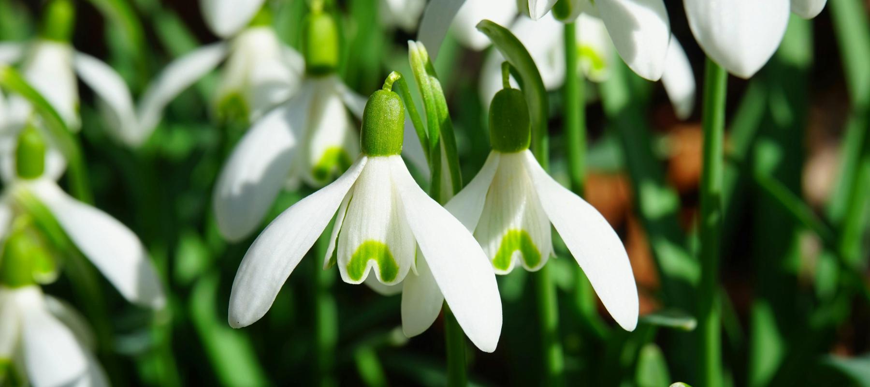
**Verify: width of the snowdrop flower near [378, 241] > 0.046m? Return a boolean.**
False

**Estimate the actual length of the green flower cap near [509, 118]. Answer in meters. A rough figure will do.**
0.01m.

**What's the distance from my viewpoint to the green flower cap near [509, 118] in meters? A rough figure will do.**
0.14m.

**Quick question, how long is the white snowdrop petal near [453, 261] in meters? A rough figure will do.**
0.02m.

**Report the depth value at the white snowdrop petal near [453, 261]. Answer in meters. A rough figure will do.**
0.13m.

